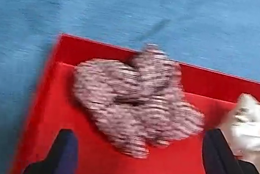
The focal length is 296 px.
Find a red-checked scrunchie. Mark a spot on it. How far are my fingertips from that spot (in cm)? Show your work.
Where the fingertips would meet: at (141, 136), depth ~ 13.1 cm
Red-checked scrunchie: at (135, 99), depth ~ 20.3 cm
Ahead = object depth - fingertip depth = 20.3 - 13.1 = 7.2 cm
Right of the fingertips ~ -0.4 cm
Down from the fingertips ~ -0.7 cm
Straight-line distance = sqrt(ahead**2 + right**2 + down**2) = sqrt(7.2**2 + (-0.4)**2 + (-0.7)**2) = 7.2 cm
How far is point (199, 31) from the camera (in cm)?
31.3
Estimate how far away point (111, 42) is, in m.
0.274
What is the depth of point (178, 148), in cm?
21.7
